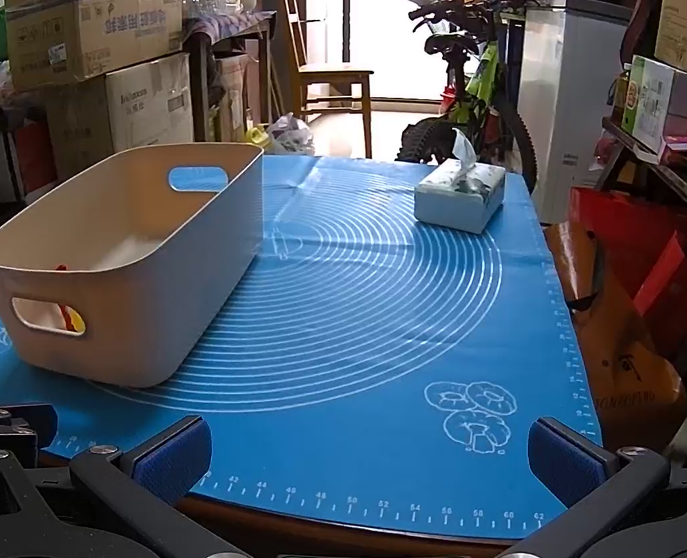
i need the depth for the spot at pixel (374, 2) 291.2 centimetres
Is the distance from the camera to the spot at pixel (137, 395) smaller than the distance from the camera to the spot at pixel (618, 190)? Reply YES or NO. YES
i need the depth for the spot at pixel (136, 519) 6.6 centimetres
What's the distance to the spot at pixel (78, 53) from the camera position? 92.0 centimetres
Estimate the distance between the camera and the spot at pixel (193, 227). 36.1 centimetres
What's the z-distance of the spot at pixel (455, 292) from the camera? 47.9 centimetres
